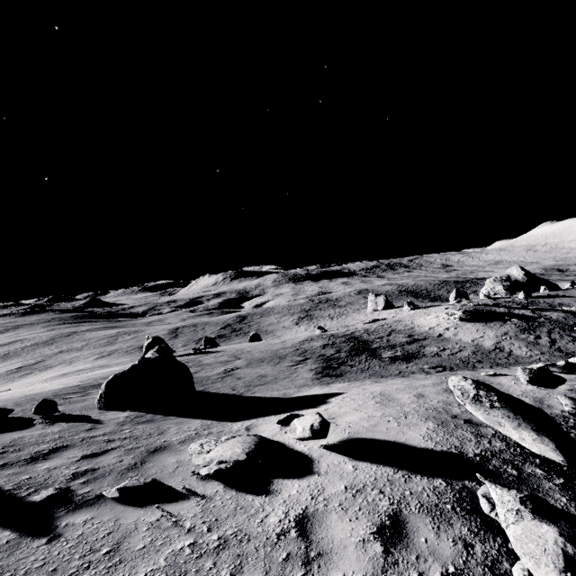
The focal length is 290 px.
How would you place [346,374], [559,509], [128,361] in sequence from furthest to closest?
[128,361] > [346,374] > [559,509]

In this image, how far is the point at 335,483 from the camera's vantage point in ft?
14.3

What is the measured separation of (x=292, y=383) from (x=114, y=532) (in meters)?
10.3

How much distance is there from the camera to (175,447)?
634 centimetres

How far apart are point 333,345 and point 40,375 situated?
51175mm

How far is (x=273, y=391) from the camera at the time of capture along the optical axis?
12.4 m

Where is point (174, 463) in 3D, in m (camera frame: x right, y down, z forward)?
(-2.20, 3.38, 5.56)

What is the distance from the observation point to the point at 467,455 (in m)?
4.76

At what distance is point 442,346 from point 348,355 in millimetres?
7974

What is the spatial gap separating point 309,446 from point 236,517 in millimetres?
2251

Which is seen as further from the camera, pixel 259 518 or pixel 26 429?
pixel 26 429

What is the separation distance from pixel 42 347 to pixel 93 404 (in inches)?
3352

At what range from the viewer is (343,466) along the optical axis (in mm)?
4824

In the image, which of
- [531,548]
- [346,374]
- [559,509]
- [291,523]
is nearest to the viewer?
[531,548]

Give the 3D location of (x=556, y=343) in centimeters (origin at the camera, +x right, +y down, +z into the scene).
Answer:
(2032, 419, 2178)

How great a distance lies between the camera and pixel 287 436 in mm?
6488

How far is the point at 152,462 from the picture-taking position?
18.4 ft

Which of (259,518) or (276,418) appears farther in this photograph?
(276,418)

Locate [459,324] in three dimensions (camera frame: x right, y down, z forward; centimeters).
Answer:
(1668, 355, 2802)

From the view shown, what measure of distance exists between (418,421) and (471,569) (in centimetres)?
385

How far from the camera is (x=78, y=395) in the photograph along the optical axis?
13.2 metres

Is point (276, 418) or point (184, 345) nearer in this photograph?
point (276, 418)

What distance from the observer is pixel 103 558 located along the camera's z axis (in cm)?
315
